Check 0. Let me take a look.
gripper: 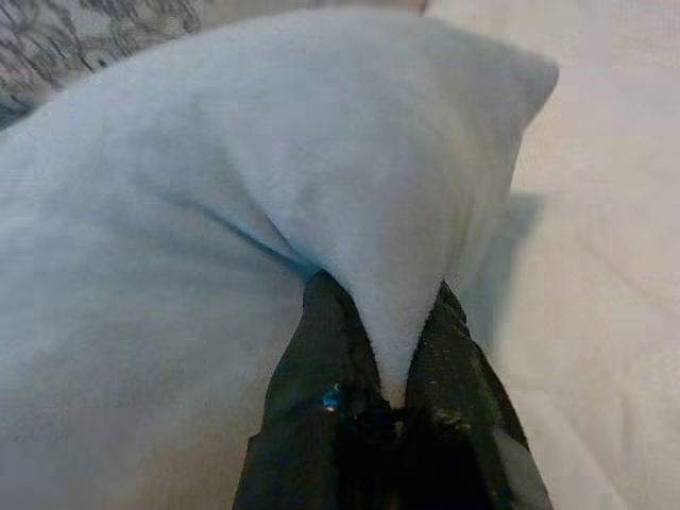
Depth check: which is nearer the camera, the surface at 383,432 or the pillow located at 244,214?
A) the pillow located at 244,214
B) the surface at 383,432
B
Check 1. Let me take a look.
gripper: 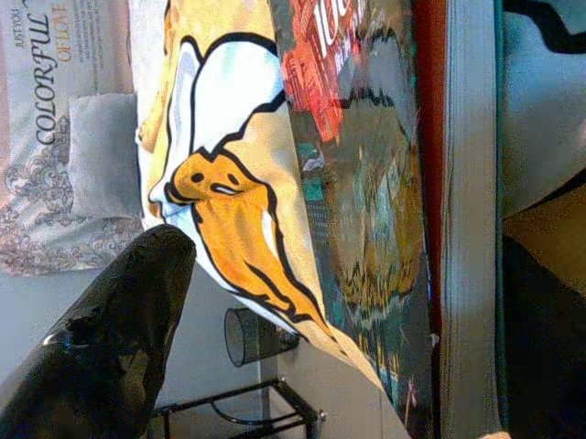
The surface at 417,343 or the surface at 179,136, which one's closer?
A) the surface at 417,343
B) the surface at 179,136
A
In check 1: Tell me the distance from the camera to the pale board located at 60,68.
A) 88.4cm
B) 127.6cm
A
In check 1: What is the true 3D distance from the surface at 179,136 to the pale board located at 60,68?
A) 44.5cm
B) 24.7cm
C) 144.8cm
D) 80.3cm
D
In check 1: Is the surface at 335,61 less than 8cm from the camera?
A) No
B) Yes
A
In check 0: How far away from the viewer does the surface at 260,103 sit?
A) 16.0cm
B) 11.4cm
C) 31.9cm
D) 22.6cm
B
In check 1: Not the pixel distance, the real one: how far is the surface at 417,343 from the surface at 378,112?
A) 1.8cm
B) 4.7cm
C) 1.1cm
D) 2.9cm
B
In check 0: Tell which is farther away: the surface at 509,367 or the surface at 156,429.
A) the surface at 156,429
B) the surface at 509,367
B
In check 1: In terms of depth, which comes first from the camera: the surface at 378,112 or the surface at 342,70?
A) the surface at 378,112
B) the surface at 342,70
A
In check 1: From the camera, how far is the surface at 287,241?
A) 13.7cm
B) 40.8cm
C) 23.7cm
C
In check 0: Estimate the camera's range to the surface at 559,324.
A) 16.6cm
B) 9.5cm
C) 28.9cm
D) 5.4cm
C
